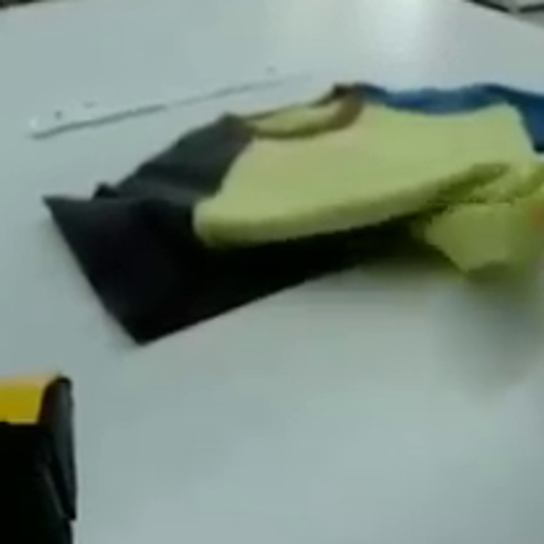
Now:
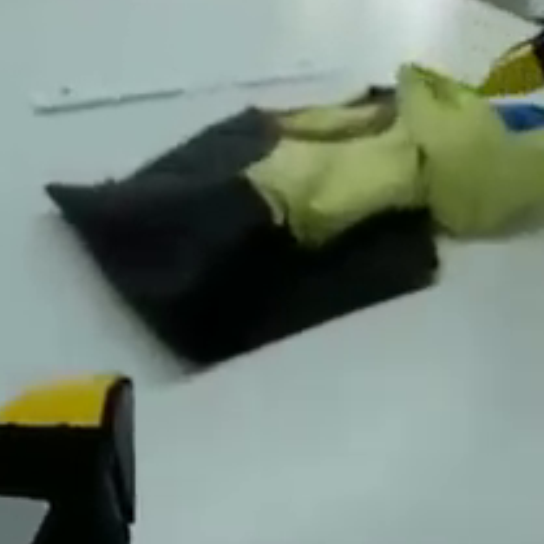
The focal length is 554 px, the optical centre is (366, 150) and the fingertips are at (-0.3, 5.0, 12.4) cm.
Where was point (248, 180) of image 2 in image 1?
[224, 180]
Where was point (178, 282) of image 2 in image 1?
[165, 276]
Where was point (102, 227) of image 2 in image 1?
[92, 232]
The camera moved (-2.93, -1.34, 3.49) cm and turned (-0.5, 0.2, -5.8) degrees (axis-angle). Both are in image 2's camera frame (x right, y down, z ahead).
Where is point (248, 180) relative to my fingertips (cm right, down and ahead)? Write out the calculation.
In image 1: (224, 180)
Lens distortion: too large to triangulate
Depth by eye ≈ 25.7 cm
Right of the camera = (x - centre x) × depth / focal length = (248 - 366) × 25.7 / 554 = -5.5 cm
Down from the camera = (y - centre y) × depth / focal length = (180 - 150) × 25.7 / 554 = 1.4 cm
From the fingertips = (right, down, depth) - fingertips = (-5.5, 1.4, 25.7) - (-0.3, 5.0, 12.4) = (-5.2, -3.6, 13.3) cm
Between the fingers? no
